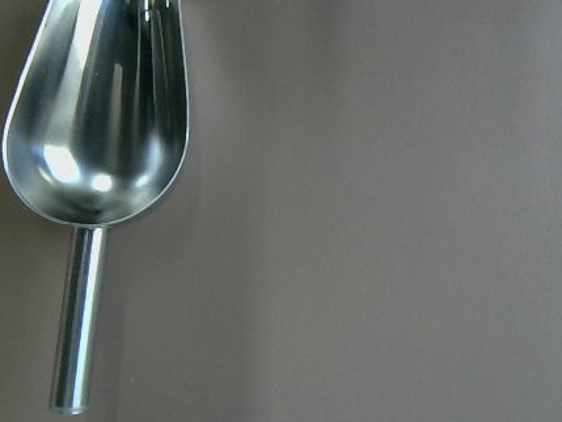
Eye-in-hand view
The distance between the lens and the scoop at (93, 138) is 34 cm.
A straight line from the scoop at (93, 138) to the spot at pixel (558, 210) would be 27 cm long.
The spot at pixel (531, 178) has a depth from the camera of 34 cm.
The spot at pixel (498, 324) lies at roughly 35 cm from the camera.
The range from the camera to the spot at pixel (470, 375) is 35 cm.
